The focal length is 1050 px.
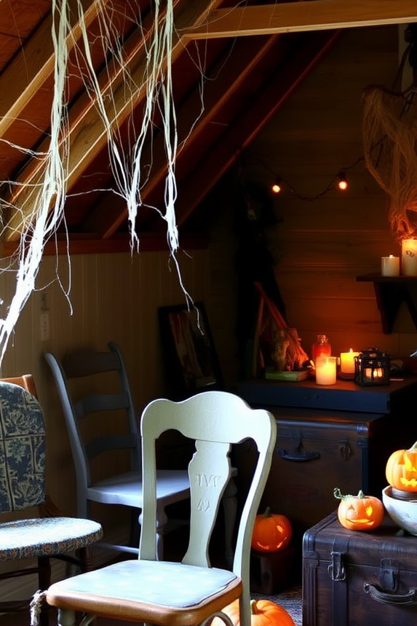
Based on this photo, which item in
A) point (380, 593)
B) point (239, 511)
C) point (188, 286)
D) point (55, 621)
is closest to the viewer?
point (380, 593)

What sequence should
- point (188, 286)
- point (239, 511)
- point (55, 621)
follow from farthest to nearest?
point (188, 286) > point (239, 511) > point (55, 621)

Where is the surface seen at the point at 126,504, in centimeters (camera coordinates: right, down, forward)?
(-31, 72, 398)

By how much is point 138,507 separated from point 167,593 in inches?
54.1

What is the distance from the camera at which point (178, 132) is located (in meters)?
4.83

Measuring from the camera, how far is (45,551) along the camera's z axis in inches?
126

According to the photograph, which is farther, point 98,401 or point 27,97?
point 98,401

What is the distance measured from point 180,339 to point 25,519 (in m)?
1.68

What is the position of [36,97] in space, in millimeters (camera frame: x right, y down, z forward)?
(-604, -759, 3699)

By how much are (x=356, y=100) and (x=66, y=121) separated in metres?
2.04

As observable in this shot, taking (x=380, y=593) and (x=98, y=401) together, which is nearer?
(x=380, y=593)

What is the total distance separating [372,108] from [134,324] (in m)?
1.49

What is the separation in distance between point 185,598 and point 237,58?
2.66 meters

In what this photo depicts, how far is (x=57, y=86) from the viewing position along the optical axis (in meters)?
2.53

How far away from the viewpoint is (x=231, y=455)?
15.3 ft

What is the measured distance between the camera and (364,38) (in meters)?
5.30

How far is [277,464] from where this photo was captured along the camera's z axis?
4.35 meters

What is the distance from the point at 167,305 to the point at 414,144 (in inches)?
60.7

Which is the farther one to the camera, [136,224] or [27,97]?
[136,224]

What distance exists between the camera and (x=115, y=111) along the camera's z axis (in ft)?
12.6

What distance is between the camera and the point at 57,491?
4.32 metres

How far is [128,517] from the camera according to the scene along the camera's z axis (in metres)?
4.89

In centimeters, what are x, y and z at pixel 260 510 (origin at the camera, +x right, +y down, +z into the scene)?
(22, 82, 436)
